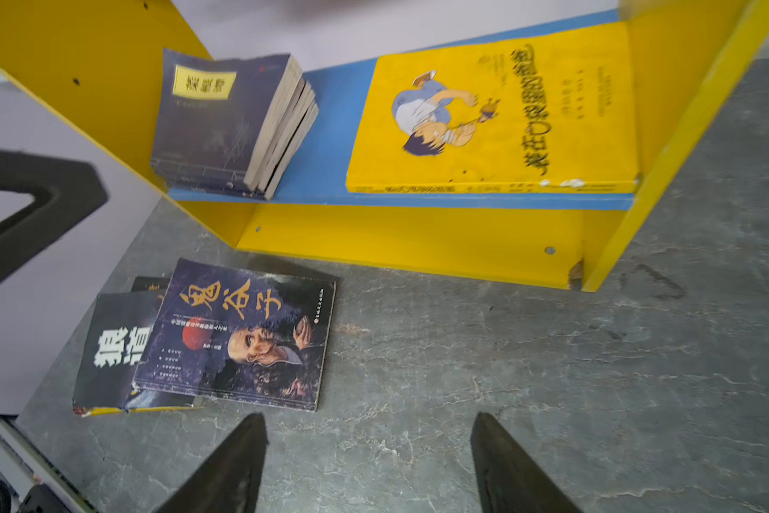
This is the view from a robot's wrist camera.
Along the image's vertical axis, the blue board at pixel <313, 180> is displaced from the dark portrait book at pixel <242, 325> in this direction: up.
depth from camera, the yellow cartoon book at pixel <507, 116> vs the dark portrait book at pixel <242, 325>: closer
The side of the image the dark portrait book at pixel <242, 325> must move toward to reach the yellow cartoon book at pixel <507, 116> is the right.
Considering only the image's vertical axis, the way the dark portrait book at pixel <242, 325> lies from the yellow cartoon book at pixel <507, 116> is down.
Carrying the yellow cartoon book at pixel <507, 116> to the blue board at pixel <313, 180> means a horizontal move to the left in the frame.
